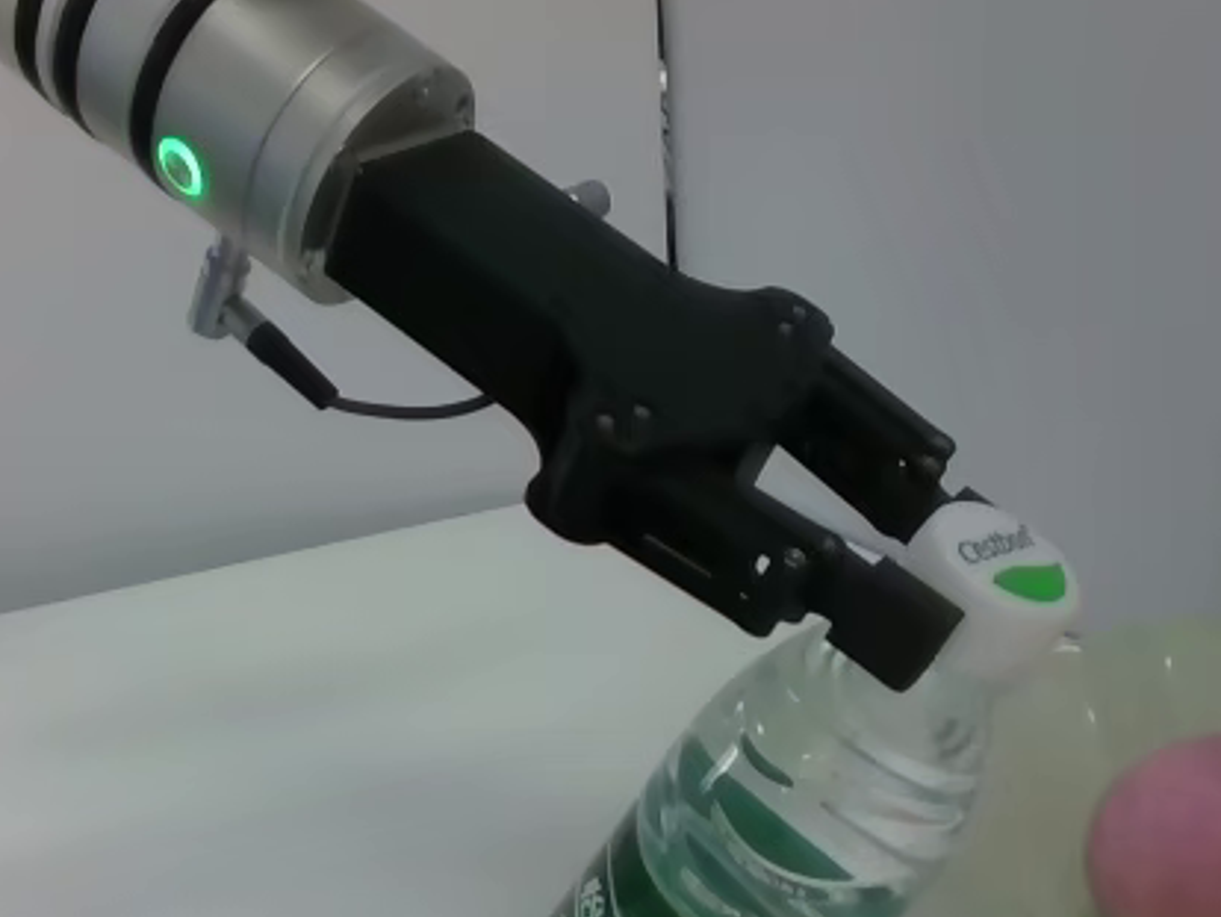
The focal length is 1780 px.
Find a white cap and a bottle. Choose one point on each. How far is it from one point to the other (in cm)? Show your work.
White cap: at (1013, 588), depth ≈ 35.5 cm
Bottle: at (815, 800), depth ≈ 36.2 cm
Difference in the image plane ≈ 5.7 cm
Depth difference = 36.2 - 35.5 = 0.7 cm
Distance = √(difference in the image plane² + depth difference²) = √(5.7² + 0.7²) = 5.7 cm
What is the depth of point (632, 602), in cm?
79.5
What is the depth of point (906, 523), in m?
0.38
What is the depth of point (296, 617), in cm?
81.8
